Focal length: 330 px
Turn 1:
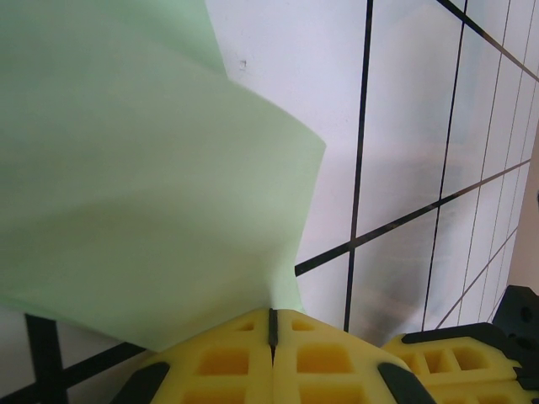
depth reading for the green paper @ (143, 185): 2.5 in.
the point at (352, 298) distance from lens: 5.3 in.
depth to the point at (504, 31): 9.4 in.
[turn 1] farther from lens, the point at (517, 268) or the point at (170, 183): The point at (517, 268).
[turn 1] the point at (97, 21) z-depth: 2.1 in.
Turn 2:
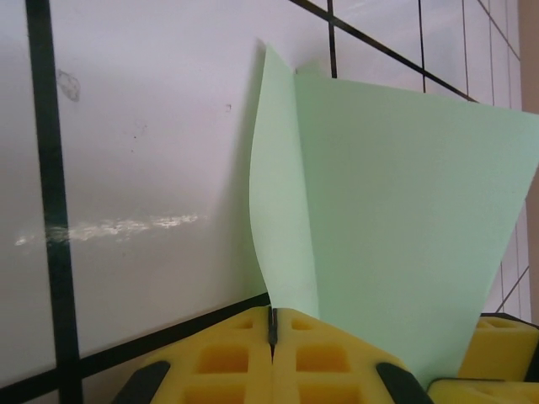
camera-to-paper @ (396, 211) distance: 4.0 in.
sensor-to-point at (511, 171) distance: 3.7 in.
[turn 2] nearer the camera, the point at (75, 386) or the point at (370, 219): The point at (75, 386).
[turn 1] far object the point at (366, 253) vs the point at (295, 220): The point at (366, 253).
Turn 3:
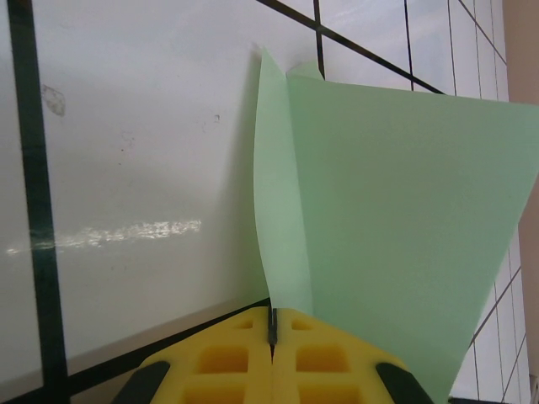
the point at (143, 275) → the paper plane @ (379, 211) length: 2.9 in.
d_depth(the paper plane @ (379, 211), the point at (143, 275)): 1.2 in.
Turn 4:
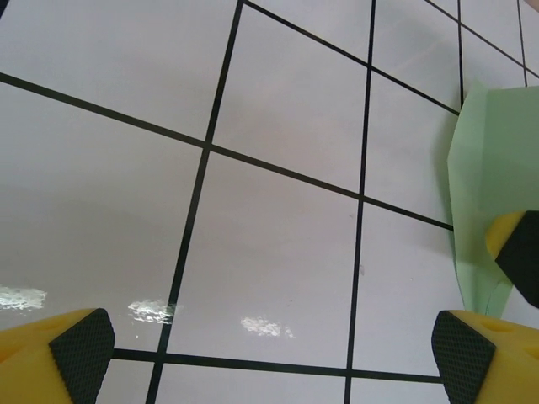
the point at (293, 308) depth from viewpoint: 6.7 in.
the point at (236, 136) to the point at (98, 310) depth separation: 3.5 in.
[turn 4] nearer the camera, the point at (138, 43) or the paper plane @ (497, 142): The point at (138, 43).
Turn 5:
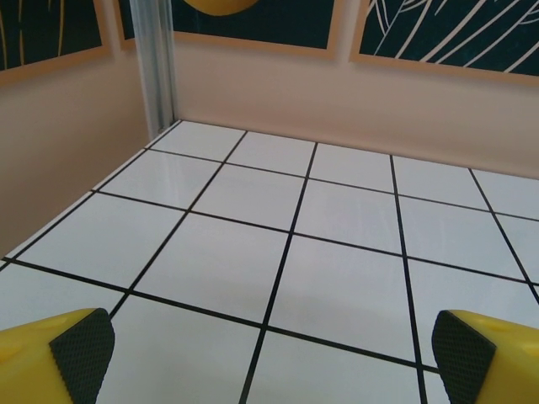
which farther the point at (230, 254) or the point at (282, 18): The point at (282, 18).
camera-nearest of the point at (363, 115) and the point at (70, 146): The point at (70, 146).
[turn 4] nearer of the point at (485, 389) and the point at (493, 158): The point at (485, 389).
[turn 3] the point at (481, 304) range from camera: 3.8 in.
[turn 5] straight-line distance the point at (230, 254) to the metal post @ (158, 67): 12.5 in.
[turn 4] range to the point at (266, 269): 6.7 in.
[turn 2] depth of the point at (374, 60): 6.2 in.
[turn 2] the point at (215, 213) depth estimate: 3.5 in.
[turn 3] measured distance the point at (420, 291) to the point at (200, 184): 2.9 in.
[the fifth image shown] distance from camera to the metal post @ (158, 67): 18.0 in.
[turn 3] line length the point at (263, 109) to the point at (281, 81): 0.6 in.
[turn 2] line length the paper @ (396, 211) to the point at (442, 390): 2.2 in.
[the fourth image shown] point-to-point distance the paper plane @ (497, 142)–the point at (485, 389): 10.3 in.
